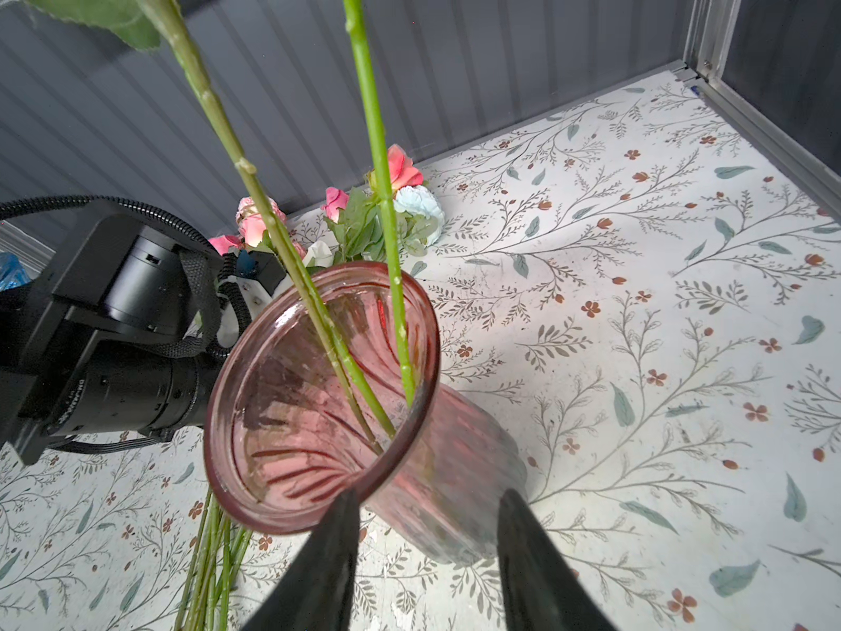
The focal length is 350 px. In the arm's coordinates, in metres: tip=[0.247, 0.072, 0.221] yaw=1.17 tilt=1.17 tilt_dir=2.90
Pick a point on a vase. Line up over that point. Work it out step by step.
Vase: pixel (290, 450)
Where the gripper would land: (528, 569)
Offset right in the image ≈ -0.069 m
Offset up in the image ≈ 0.030 m
Image right, in the arm's axes = (cos(yaw), sin(yaw)) = (cos(1.17), sin(1.17)) = (0.390, 0.921)
Image up, in the arm's axes = (-sin(yaw), cos(yaw)) = (-0.921, 0.390)
Move = offset right * image right + offset up * image up = -0.069 * (0.390, 0.921) + 0.030 * (-0.921, 0.390) = (-0.055, -0.052) m
Goal = tip + move = (0.247, 0.072) + (-0.055, -0.052) = (0.192, 0.020) m
Distance to move = sqrt((-0.055)^2 + (-0.052)^2) = 0.076 m
Lined up before the move (within 0.02 m)? 0.076 >= 0.02, so no
